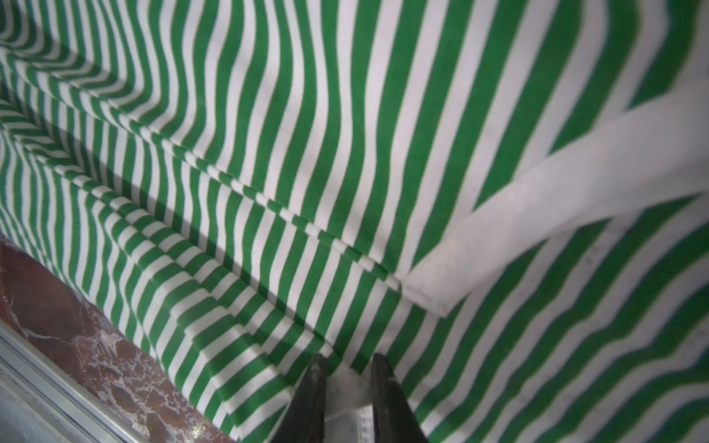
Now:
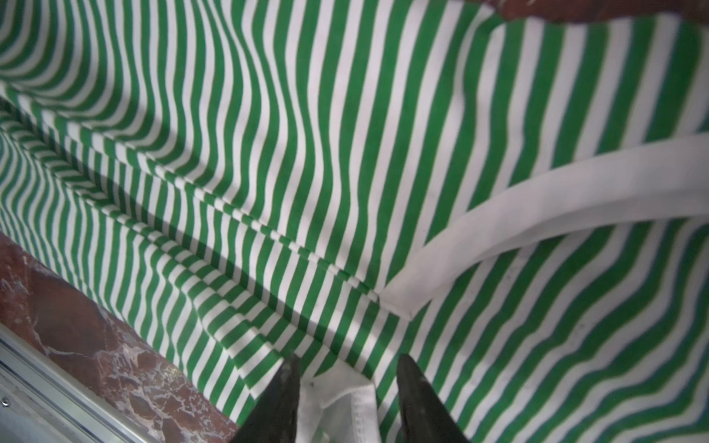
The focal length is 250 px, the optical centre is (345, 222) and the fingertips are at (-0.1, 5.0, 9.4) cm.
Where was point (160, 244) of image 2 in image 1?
[124, 213]
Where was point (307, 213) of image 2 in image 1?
[305, 168]
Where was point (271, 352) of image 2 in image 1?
[258, 357]
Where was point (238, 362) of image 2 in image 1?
[214, 367]
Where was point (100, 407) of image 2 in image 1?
[82, 396]
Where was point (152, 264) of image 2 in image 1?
[115, 238]
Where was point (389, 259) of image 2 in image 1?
[418, 232]
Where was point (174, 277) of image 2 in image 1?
[137, 256]
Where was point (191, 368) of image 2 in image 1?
[167, 363]
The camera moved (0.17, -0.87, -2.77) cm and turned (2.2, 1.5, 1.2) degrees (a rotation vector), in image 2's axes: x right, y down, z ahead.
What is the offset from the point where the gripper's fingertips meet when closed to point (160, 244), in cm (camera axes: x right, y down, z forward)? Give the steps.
Match in image 1: (124, 213)
Lens distortion: small
Corrected for the turn = (124, 213) rotated by (-2.2, -1.5, -1.2) degrees = (112, 227)
Disparity in x = 112 - 160 = -48 px
Pixels from centre = 112 - 345 = -233 px
Depth = (focal length * move right - pixels from centre * move ahead) / disparity = (250 * 0.17 - (-233) * (-2.77)) / (-48) = (42.5 - 645.41) / (-48) = -602.91 / (-48) = 12.6 cm
Right of the camera = (x - centre x) * depth / focal length = (160 - 345) * 12.6 / 250 = -9.3 cm
Down from the camera = (y - centre y) * depth / focal length = (244 - 222) * 12.6 / 250 = 1.1 cm
From the fingertips = (right, down, depth) - fingertips = (-9.3, 1.1, 12.6) - (-0.1, 5.0, 9.4) = (-9.2, -3.9, 3.2) cm
If I closed now, would that point be between the fingertips? no
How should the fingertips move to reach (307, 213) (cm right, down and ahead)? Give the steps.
Match in image 1: (305, 168)
Lens distortion: small
Corrected for the turn = (305, 168) rotated by (-2.2, -1.5, -1.2) degrees = (298, 179)
Disparity in y = 179 - 213 = -34 px
Pixels from centre = 179 - 222 = -43 px
Depth = (focal length * move down - pixels from centre * move ahead) / disparity = (250 * (-0.87) - (-43) * (-2.77)) / (-34) = (-217.5 - 119.11) / (-34) = -336.61 / (-34) = 9.9 cm
Right of the camera = (x - centre x) * depth / focal length = (307 - 345) * 9.9 / 250 = -1.5 cm
Down from the camera = (y - centre y) * depth / focal length = (213 - 222) * 9.9 / 250 = -0.4 cm
From the fingertips = (right, down, depth) - fingertips = (-1.5, -0.4, 9.9) - (-0.1, 5.0, 9.4) = (-1.4, -5.4, 0.5) cm
If I closed now, would that point be between the fingertips? no
